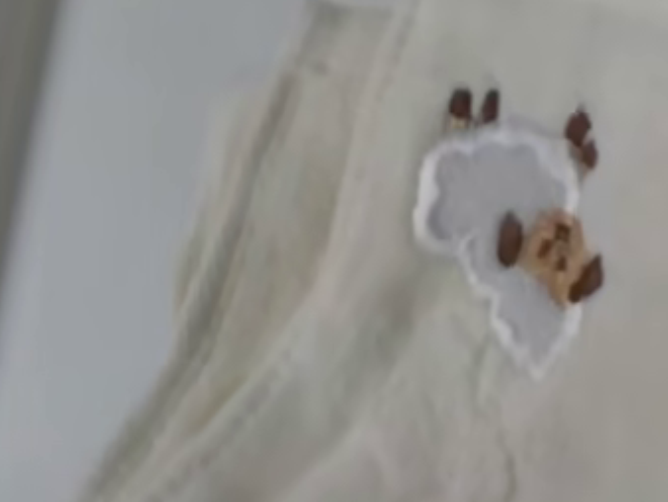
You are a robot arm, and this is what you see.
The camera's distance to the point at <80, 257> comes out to 25.3 cm.
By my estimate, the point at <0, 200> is 27.1 cm from the camera.
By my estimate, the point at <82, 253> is 25.2 cm from the camera.
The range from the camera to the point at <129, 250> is 24.2 cm.
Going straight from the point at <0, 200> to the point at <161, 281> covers 5.5 cm.
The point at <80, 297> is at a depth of 25.2 cm.
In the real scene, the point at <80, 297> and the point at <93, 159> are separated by 2.8 cm, point to point.
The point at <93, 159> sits 25.1 cm from the camera.
